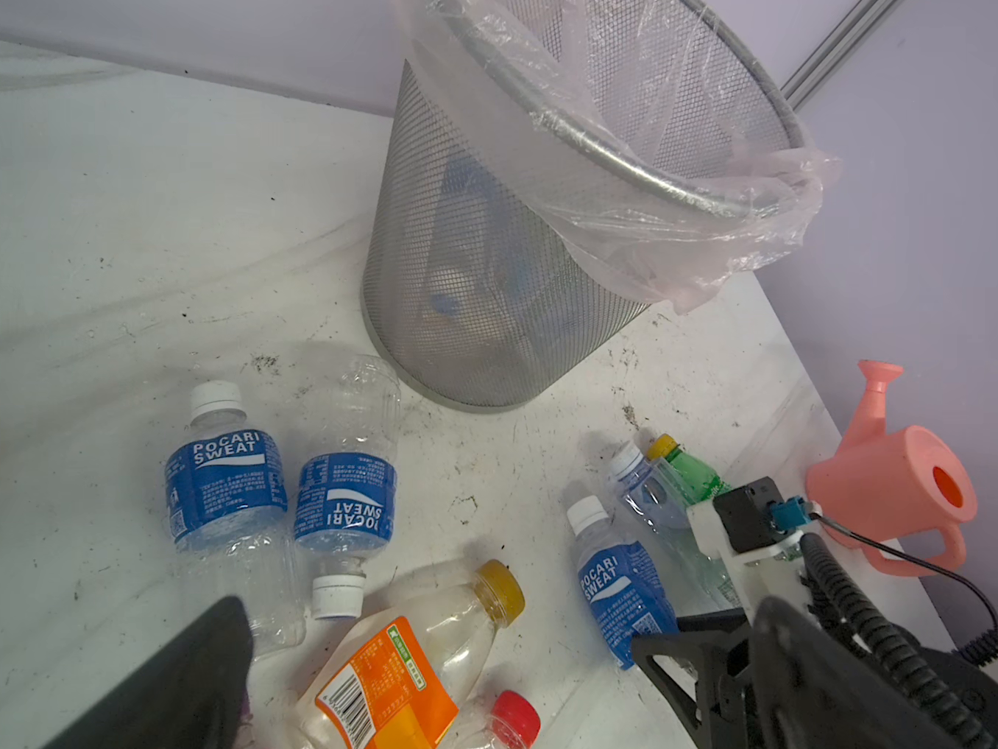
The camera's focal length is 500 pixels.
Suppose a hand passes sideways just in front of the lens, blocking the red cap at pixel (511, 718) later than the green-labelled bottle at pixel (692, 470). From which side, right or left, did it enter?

right

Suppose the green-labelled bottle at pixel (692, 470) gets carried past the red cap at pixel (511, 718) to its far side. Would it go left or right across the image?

left

